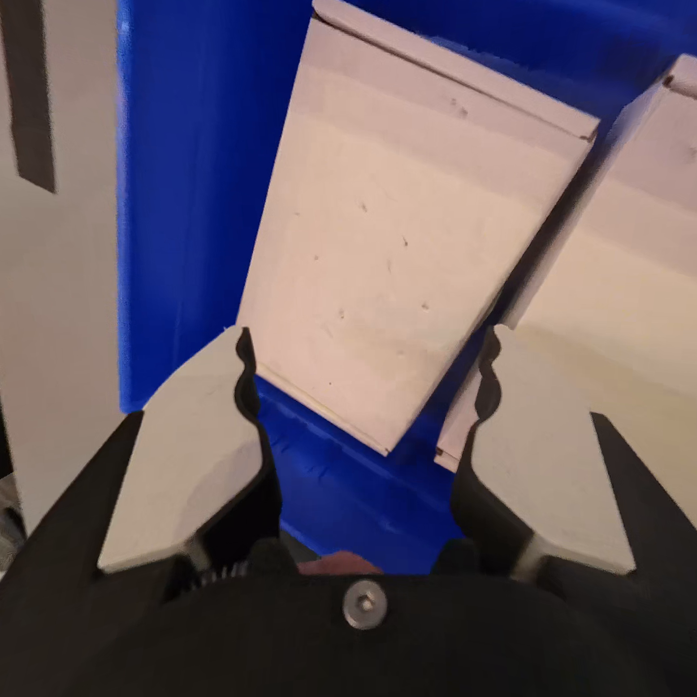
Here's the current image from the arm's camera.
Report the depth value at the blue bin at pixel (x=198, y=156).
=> ~14.9 cm
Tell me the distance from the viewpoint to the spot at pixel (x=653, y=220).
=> ~10.5 cm
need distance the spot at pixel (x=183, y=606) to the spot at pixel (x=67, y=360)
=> ~45.6 cm
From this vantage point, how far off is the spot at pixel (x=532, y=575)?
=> ~6.0 cm
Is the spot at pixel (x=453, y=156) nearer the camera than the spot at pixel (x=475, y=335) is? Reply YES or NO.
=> YES
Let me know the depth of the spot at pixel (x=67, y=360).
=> ~41.0 cm
